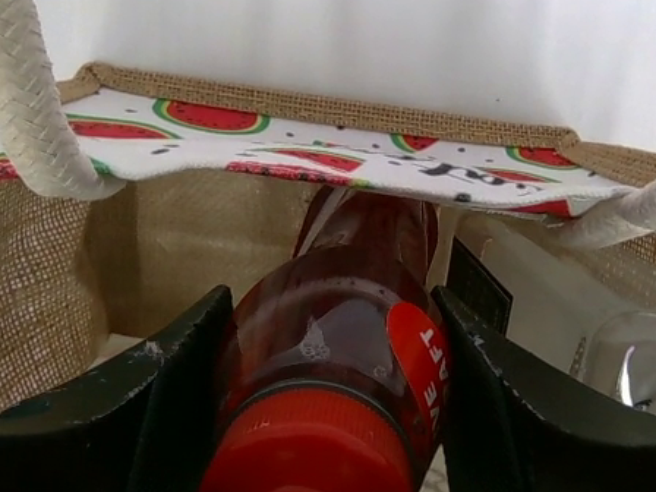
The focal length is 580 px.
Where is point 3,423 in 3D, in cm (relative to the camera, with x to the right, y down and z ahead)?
(-3.7, 2.1, 6.8)

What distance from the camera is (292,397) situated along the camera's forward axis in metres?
0.086

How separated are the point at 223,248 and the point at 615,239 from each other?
0.177 meters

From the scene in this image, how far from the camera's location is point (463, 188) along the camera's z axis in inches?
4.70

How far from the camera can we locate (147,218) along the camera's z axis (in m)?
0.254

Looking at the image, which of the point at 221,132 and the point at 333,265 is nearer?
the point at 333,265

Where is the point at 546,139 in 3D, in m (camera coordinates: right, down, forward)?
(0.095, -0.046, 0.244)

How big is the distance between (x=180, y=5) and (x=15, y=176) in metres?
0.150

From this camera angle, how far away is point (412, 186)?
0.117 metres

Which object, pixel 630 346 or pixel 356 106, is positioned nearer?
pixel 630 346

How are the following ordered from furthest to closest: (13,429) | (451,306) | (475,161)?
(475,161)
(451,306)
(13,429)

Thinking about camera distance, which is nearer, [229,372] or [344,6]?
[229,372]

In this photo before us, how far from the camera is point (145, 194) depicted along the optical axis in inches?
9.89

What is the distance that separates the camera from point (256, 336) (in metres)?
0.105

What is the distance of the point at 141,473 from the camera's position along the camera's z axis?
8.1cm

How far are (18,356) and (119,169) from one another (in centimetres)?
10.7

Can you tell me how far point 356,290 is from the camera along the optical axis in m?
0.110

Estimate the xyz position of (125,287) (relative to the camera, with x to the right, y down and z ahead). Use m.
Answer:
(-0.091, 0.018, 0.261)

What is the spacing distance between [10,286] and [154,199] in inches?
3.20

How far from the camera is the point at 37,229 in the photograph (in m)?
0.188

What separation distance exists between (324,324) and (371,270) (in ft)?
0.066

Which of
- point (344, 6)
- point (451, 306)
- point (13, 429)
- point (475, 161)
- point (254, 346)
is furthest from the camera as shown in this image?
point (344, 6)

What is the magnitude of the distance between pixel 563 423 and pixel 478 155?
163 mm
